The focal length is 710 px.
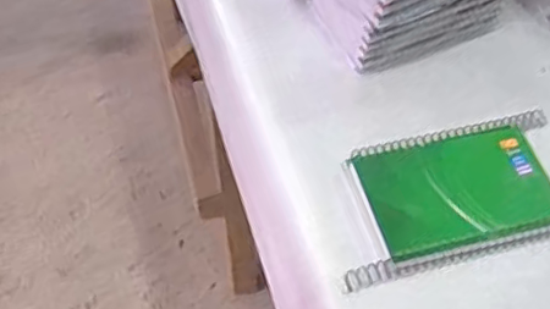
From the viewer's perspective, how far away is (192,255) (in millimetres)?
1283

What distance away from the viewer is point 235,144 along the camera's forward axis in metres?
0.572

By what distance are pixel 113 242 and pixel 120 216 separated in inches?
2.15

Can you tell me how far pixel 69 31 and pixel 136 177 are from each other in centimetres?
39.7

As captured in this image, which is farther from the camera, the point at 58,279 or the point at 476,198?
the point at 58,279

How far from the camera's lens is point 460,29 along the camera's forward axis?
54.9 centimetres

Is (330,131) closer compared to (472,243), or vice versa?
(472,243)

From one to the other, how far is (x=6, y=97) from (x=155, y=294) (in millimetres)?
537

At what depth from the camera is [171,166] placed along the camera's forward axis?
1379 millimetres

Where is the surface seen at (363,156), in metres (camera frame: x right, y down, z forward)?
(0.062, 0.002, 0.490)

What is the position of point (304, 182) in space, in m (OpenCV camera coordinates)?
(0.021, 0.020, 0.506)

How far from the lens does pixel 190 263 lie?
127.6 cm

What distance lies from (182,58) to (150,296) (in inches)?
16.61

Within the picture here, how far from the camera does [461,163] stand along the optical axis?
485 mm

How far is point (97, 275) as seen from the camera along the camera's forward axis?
4.168ft

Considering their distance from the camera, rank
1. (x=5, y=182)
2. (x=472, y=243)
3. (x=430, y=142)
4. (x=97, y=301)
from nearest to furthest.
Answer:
(x=472, y=243) → (x=430, y=142) → (x=97, y=301) → (x=5, y=182)

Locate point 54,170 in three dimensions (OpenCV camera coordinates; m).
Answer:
(-0.426, 0.031, 1.387)

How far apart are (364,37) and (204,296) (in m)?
0.835

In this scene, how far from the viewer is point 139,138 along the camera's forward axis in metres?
1.426

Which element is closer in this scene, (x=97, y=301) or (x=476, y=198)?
(x=476, y=198)

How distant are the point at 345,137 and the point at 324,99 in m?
0.042

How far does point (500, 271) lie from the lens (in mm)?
452

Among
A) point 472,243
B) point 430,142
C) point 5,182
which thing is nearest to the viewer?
point 472,243
